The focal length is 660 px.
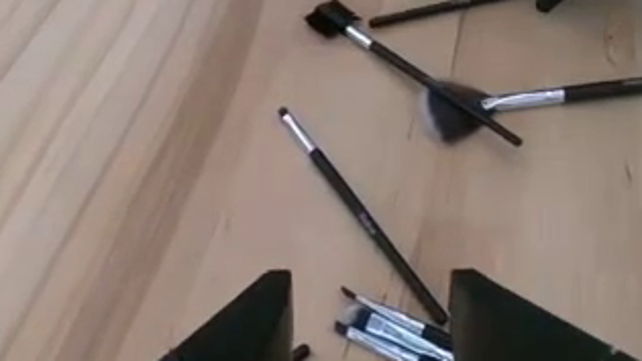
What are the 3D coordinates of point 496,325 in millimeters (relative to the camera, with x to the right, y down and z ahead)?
(22, 18, 84)

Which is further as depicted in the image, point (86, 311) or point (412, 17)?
point (412, 17)

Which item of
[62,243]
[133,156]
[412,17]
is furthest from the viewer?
[412,17]

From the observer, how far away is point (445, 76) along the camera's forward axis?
0.349m

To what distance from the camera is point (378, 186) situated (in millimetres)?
310

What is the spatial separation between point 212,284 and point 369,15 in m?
0.188

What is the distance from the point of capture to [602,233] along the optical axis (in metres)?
0.282

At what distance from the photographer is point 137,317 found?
0.280 metres

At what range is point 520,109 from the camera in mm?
331

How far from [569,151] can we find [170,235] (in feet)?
0.625

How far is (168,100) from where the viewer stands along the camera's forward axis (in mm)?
359

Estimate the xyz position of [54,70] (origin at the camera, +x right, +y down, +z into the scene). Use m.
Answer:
(-0.156, -0.064, 0.384)

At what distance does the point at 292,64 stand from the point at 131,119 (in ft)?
0.303

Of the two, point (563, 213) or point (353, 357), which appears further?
point (563, 213)

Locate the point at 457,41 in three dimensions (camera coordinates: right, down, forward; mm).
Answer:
(75, -76, 364)

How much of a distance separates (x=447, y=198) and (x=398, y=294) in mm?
54

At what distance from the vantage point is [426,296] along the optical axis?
0.270 m

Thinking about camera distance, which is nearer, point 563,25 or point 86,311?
point 86,311

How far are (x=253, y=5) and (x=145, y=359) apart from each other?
226 mm

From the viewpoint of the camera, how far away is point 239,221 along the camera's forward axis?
0.305 meters

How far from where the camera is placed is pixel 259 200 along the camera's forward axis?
312 millimetres

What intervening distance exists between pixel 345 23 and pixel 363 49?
0.022 metres

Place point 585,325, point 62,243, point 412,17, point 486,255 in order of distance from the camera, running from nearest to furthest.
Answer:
point 585,325 < point 486,255 < point 62,243 < point 412,17
